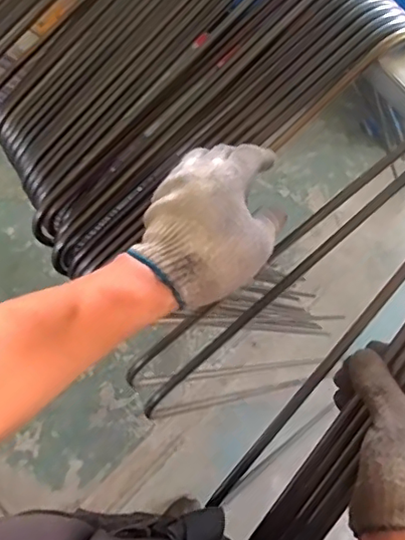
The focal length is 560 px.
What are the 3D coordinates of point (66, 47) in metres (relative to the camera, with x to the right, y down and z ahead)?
(-0.162, -0.271, 0.681)

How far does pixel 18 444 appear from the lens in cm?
154.2

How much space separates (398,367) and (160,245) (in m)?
0.220

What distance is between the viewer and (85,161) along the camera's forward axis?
2.090 feet

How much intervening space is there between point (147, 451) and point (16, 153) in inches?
40.60

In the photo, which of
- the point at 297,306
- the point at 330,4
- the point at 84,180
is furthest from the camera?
the point at 297,306

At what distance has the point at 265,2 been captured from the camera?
554mm

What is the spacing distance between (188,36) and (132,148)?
0.136 meters

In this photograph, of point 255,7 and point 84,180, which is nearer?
point 255,7

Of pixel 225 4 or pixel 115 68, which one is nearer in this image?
pixel 225 4

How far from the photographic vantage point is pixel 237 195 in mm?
437

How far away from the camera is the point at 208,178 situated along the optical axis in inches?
17.25

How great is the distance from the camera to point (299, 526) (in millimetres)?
484

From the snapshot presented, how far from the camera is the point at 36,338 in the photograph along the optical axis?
0.397 m

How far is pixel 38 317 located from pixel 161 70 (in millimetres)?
330

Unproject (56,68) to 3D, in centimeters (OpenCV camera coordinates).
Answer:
(-17.4, -24.5, 68.4)

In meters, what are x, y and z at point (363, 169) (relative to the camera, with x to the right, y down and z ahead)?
(0.538, -0.339, 1.795)

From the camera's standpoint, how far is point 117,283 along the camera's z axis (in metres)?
0.422

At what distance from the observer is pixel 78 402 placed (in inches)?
62.43

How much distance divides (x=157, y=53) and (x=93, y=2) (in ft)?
0.403

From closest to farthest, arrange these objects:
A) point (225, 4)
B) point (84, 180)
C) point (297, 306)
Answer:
point (225, 4)
point (84, 180)
point (297, 306)

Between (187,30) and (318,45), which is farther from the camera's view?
(187,30)

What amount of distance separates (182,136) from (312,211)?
130.1cm
